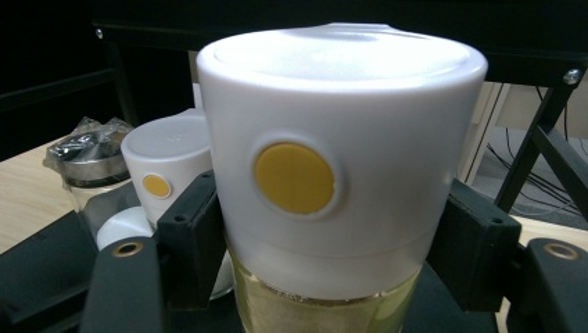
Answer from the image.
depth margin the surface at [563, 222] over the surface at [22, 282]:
102.8 centimetres
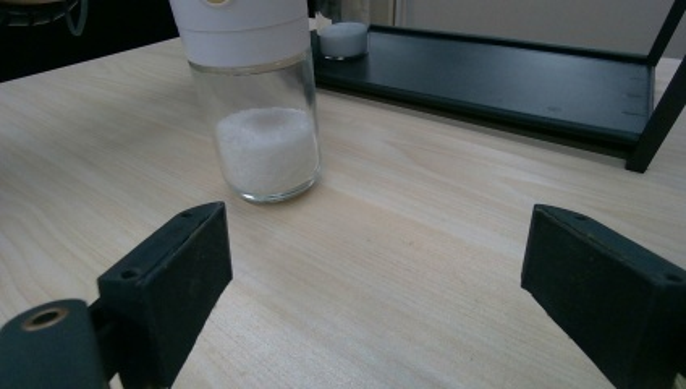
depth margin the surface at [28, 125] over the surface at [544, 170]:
7.5 centimetres
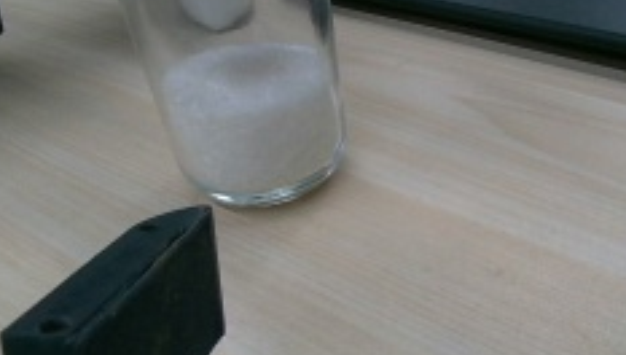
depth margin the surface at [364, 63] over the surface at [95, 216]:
7.1 centimetres
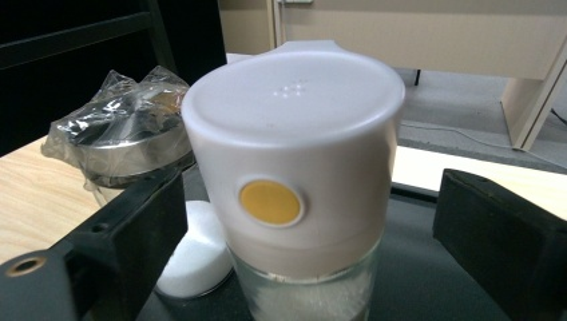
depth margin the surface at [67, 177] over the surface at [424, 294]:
13.0 centimetres
